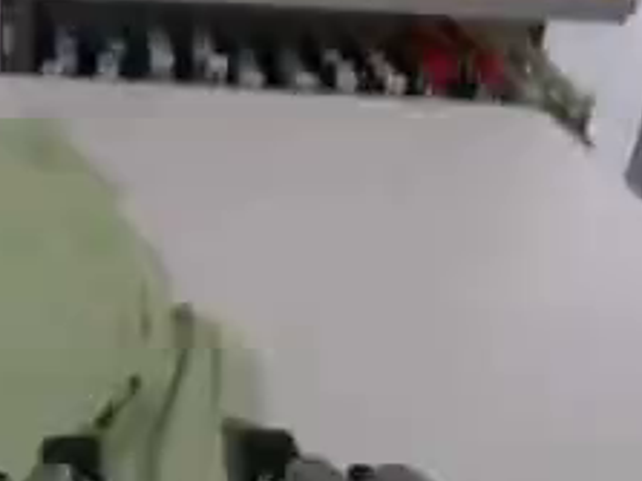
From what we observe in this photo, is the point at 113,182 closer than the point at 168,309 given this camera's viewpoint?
No

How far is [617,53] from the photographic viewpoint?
2048 millimetres

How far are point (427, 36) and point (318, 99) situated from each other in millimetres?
990

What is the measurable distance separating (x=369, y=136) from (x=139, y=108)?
0.522 ft

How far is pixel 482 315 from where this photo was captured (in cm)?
47.5

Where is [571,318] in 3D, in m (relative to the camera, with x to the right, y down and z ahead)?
(0.117, 0.038, 0.486)

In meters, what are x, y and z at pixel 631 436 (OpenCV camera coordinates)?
(0.121, 0.078, 0.405)

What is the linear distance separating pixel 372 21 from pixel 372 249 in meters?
1.223

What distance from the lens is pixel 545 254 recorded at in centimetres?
54.6

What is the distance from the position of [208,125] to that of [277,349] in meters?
0.266

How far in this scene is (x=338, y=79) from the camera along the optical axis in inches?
59.44

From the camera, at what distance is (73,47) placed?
1.487 metres

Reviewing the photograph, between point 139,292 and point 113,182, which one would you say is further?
point 113,182

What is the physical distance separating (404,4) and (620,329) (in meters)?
1.035

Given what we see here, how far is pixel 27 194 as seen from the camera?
0.485 m

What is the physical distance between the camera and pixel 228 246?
1.627 ft

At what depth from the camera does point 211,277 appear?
465 millimetres

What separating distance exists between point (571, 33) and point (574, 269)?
1552mm

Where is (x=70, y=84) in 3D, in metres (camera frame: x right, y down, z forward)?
(-0.182, -0.113, 0.675)

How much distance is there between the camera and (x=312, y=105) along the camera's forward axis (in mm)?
707
